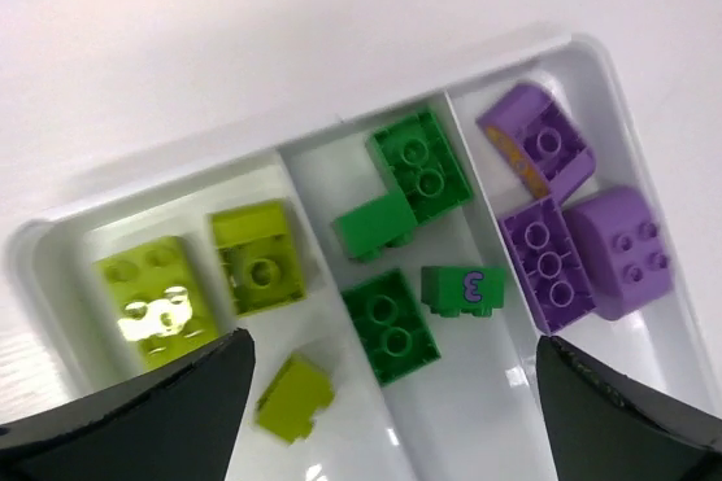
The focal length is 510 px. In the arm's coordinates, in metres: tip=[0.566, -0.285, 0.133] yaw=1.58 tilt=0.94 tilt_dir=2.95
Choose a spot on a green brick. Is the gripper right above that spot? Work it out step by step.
Green brick: at (387, 320)
Where the gripper would land: (357, 327)
Error right in the image ≈ 0.015 m
Error up in the image ≈ 0.002 m
Image right, in the arm's axes = (cos(yaw), sin(yaw)) = (cos(1.58), sin(1.58)) = (-0.009, 1.000)
Image up, in the arm's axes = (-sin(yaw), cos(yaw)) = (-1.000, -0.009)
Move = error right · image right + error up · image up = 0.015 · (-0.009, 1.000) + 0.002 · (-1.000, -0.009) = (-0.002, 0.015) m
Goal = tip + move = (0.566, -0.285) + (-0.002, 0.015) = (0.564, -0.270) m
Distance to move = √((-0.002)² + 0.015²) = 0.015 m
Lined up (within 0.02 m)? 0.015 < 0.02, so yes
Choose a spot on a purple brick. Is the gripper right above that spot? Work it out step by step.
Purple brick: at (543, 256)
Where the gripper would land: (357, 327)
Error right in the image ≈ 0.091 m
Error up in the image ≈ 0.034 m
Image right, in the arm's axes = (cos(yaw), sin(yaw)) = (cos(1.58), sin(1.58)) = (-0.009, 1.000)
Image up, in the arm's axes = (-sin(yaw), cos(yaw)) = (-1.000, -0.009)
Move = error right · image right + error up · image up = 0.091 · (-0.009, 1.000) + 0.034 · (-1.000, -0.009) = (-0.035, 0.091) m
Goal = tip + move = (0.566, -0.285) + (-0.035, 0.091) = (0.531, -0.194) m
Distance to move = √((-0.035)² + 0.091²) = 0.097 m
Lined up (within 0.02 m)? 0.097 ≥ 0.02, so no
